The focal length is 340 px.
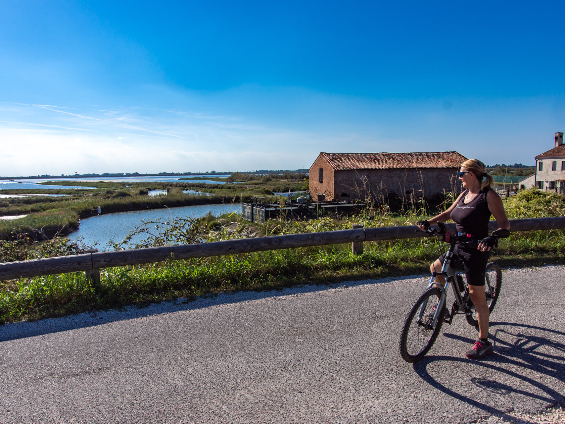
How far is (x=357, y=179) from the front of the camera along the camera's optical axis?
43644mm

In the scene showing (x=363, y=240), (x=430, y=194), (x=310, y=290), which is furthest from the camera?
(x=430, y=194)

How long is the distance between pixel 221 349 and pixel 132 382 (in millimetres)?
817

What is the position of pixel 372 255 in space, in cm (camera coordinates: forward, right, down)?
(614, 162, 78)

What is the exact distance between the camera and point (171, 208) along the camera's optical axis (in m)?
53.8

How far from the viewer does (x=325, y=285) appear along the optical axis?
5176 millimetres

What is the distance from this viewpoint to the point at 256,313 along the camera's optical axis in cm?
418

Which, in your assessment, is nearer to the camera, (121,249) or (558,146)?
(121,249)

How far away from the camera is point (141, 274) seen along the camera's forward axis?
17.3 ft

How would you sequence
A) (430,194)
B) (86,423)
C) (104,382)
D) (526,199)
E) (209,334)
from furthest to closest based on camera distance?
(430,194) > (526,199) > (209,334) > (104,382) > (86,423)

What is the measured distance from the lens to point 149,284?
5.05 m

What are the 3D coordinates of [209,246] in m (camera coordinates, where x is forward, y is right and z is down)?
(5.40, -1.15, 0.55)

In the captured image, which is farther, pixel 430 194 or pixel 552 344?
pixel 430 194

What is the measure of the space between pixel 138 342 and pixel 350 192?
41169 mm

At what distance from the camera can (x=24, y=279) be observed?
5374mm

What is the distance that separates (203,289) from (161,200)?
2221 inches

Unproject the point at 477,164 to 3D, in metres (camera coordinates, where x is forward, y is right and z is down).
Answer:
(3.09, 1.77, -0.43)

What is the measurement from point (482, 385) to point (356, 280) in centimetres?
272

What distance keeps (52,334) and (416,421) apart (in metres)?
3.74

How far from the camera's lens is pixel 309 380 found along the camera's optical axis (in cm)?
279

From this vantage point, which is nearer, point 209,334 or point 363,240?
point 209,334

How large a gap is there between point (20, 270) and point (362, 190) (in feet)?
137

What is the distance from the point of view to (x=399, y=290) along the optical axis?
15.8 ft
